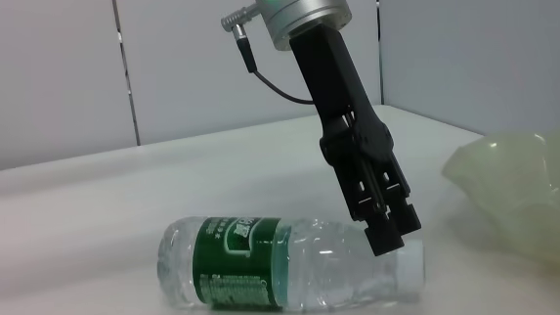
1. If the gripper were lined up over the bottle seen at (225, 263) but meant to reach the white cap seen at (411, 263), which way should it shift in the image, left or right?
Right.
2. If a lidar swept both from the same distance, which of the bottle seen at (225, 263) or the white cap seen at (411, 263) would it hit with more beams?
The bottle.
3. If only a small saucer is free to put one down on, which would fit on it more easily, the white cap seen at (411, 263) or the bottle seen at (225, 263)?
The white cap.
